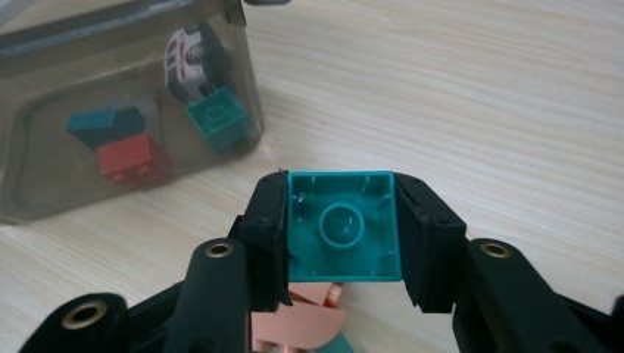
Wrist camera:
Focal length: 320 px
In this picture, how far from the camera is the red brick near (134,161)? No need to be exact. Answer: 187 millimetres
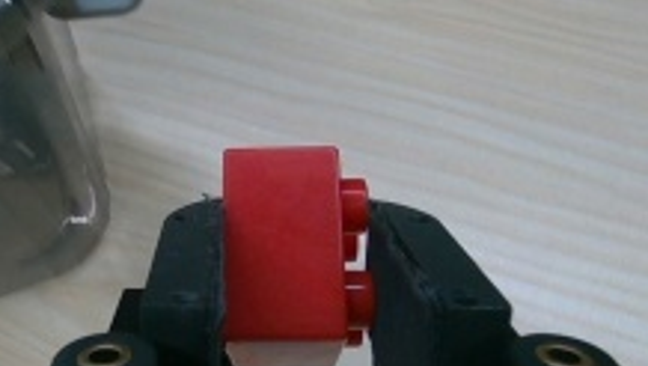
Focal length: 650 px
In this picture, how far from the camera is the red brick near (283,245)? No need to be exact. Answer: 105 millimetres
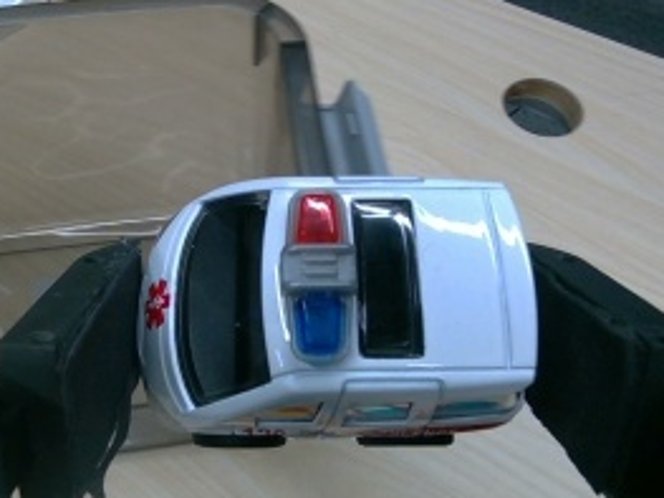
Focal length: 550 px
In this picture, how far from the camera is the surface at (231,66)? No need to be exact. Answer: 226 millimetres
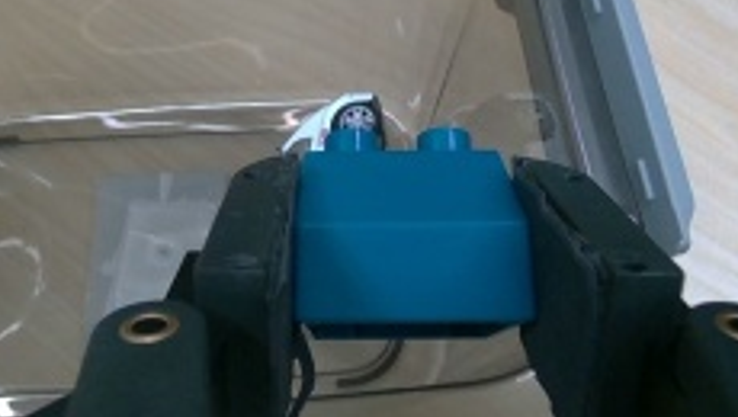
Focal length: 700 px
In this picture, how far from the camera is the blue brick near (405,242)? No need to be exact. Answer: 92 millimetres
